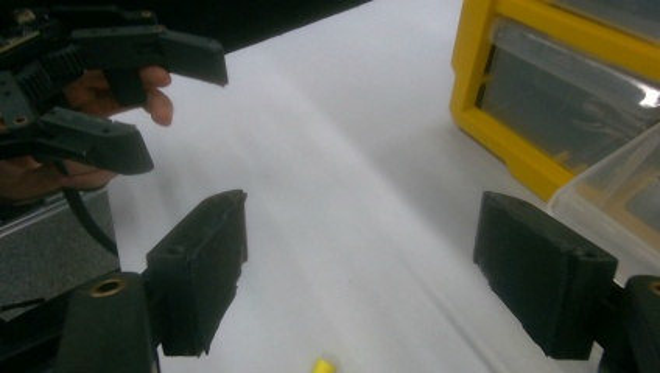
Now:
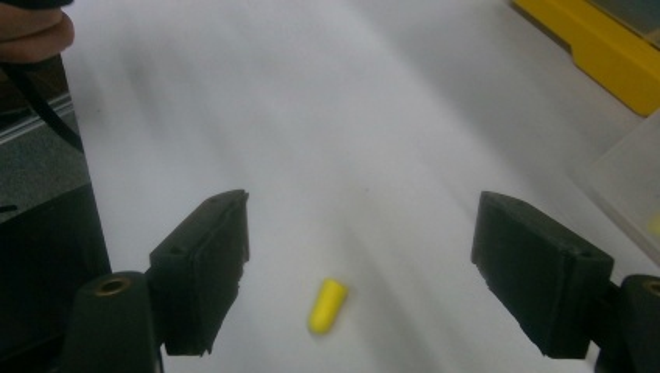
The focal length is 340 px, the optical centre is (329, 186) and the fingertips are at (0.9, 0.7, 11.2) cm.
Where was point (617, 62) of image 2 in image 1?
[538, 176]
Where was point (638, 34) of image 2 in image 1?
[549, 156]
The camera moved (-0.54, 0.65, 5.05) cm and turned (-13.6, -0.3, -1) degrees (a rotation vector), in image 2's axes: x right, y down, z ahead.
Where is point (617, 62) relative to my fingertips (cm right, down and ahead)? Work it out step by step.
Same point in image 1: (538, 176)
Lens distortion: small
Without the rotation = (538, 176) rotated by (13.6, 0.3, 1) degrees = (549, 97)
Parallax in x = 549 - 617 = -68 px
Pixels from centre = 549 - 329 = 220 px
Depth = (focal length * move right - pixels from centre * move ahead) / parallax = (340 * (-0.54) - 220 * 5.05) / (-68) = (-183.6 - 1111) / (-68) = -1294.6 / (-68) = 19.0 cm
Right of the camera ≈ 16.3 cm
Down from the camera ≈ -7.0 cm
From the fingertips = (right, down, depth) - fingertips = (16.3, -7.0, 19.0) - (0.9, 0.7, 11.2) = (15.4, -7.7, 7.8) cm
Between the fingers? no
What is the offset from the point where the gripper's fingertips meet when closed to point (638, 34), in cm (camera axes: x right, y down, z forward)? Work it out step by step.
Same point in image 1: (549, 156)
Lens distortion: small
Without the rotation = (549, 156) rotated by (13.6, 0.3, 1) degrees = (564, 75)
Parallax in x = 564 - 638 = -74 px
Pixels from centre = 564 - 329 = 235 px
Depth = (focal length * move right - pixels from centre * move ahead) / parallax = (340 * (-0.54) - 235 * 5.05) / (-74) = (-183.6 - 1186.75) / (-74) = -1370.35 / (-74) = 18.5 cm
Right of the camera ≈ 17.0 cm
Down from the camera ≈ -8.3 cm
From the fingertips = (right, down, depth) - fingertips = (17.0, -8.3, 18.5) - (0.9, 0.7, 11.2) = (16.1, -9.0, 7.3) cm
Between the fingers? no
